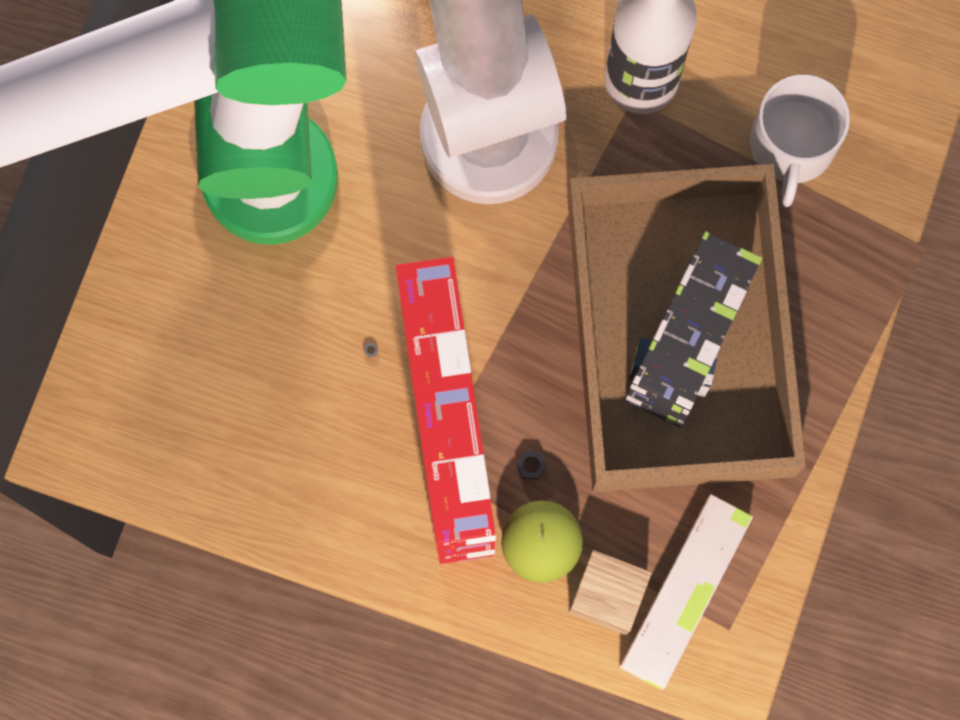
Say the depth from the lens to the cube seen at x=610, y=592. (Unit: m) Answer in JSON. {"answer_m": 2.05}
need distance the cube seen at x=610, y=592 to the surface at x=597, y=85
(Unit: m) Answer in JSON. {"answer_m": 0.53}
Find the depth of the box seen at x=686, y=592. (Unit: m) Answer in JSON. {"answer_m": 2.07}
